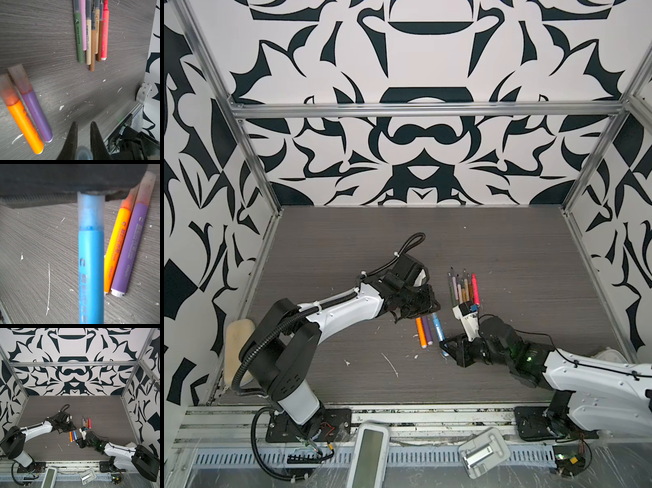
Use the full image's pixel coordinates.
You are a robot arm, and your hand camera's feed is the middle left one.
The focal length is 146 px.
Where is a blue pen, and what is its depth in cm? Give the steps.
Position in the image: (90, 272)
Opposite edges: (79, 289), (103, 289)
Size in the image = 103 - 79 = 24 px
Actual size ≈ 1.3 cm
Distance = focal length · actual size / size in the image = 146 · 1.3 / 24 = 7.9 cm
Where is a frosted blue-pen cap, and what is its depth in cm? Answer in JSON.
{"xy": [90, 212], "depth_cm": 7.6}
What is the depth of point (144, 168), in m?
0.071
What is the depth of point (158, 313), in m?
0.136
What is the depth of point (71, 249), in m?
0.227
